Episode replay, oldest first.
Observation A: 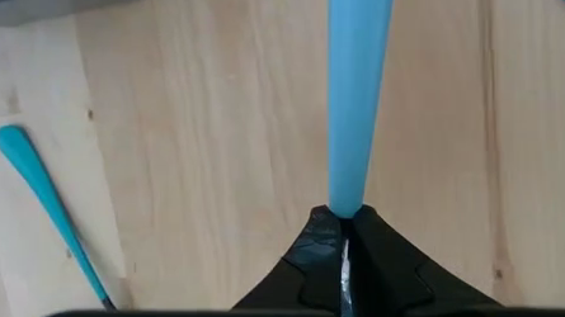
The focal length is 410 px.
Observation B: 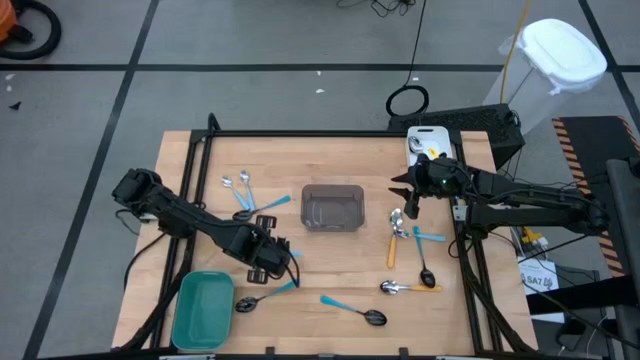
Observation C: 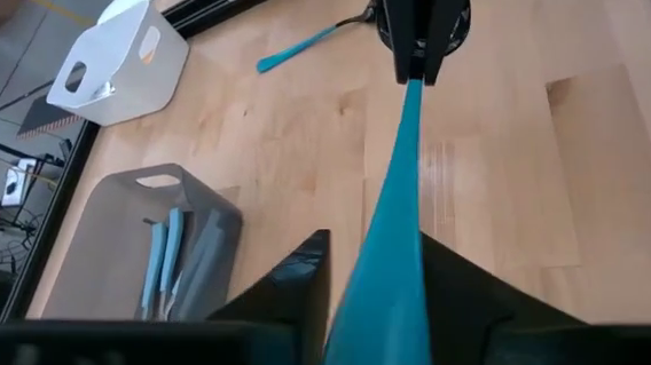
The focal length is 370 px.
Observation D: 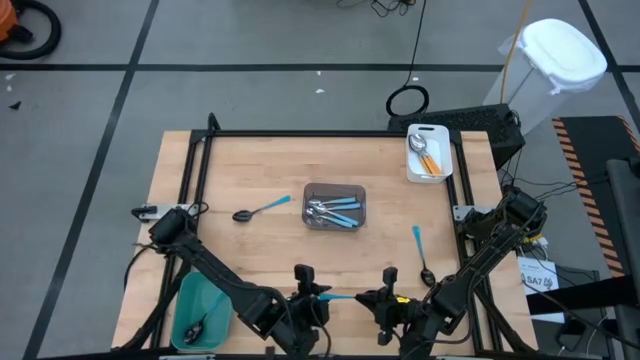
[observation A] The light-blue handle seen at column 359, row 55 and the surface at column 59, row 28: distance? 186 millimeters
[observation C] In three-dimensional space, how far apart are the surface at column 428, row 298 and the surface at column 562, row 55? 262 millimeters
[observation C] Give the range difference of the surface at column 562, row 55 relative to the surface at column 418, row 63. 130 millimeters
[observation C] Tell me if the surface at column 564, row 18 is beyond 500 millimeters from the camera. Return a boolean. false
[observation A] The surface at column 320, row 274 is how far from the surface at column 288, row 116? 125 millimeters
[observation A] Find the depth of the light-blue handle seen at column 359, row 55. 90 millimeters
